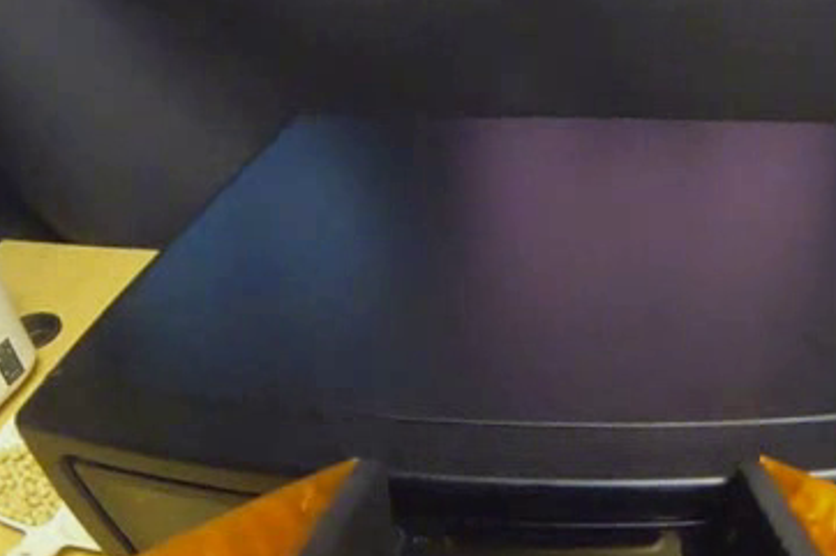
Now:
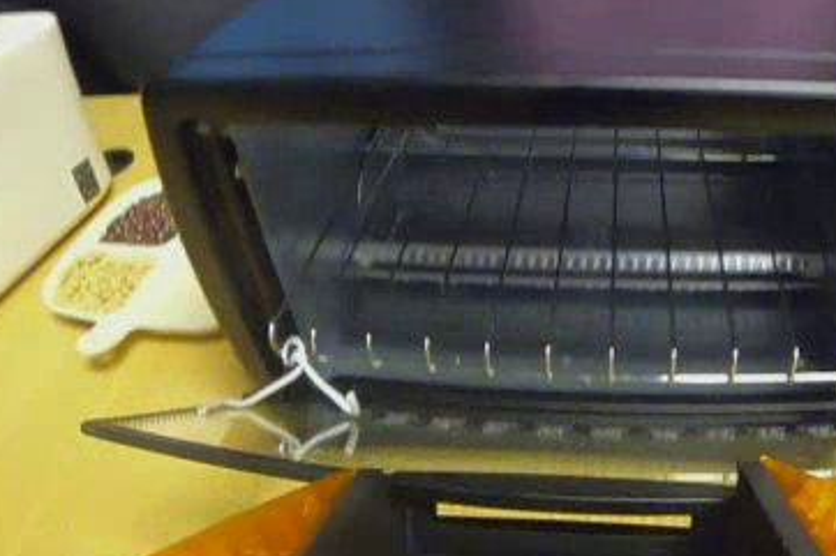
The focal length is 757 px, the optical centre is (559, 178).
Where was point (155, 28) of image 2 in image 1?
[84, 179]
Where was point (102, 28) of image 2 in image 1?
[29, 172]
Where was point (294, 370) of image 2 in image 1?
out of view
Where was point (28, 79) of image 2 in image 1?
out of view
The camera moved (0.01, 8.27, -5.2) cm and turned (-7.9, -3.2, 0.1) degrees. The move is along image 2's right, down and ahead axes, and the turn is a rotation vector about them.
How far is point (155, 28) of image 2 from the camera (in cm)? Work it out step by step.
Same point in image 1: (84, 179)
Lens distortion: too large to triangulate
Depth ~ 70.6 cm
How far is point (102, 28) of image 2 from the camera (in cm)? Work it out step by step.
Same point in image 1: (29, 172)
Lens distortion: too large to triangulate
Depth ~ 69.5 cm
